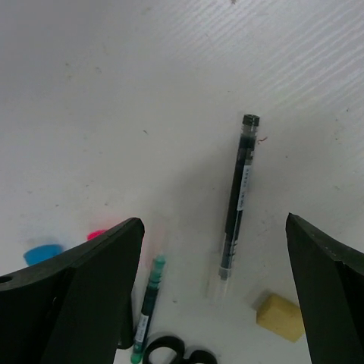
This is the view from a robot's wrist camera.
jaw tip to the slim pen at (238, 193) distance = 0.04 m
gripper lateral delta to the eraser at (281, 317) = right 0.05 m
the eraser at (281, 317) distance from viewpoint = 0.21 m
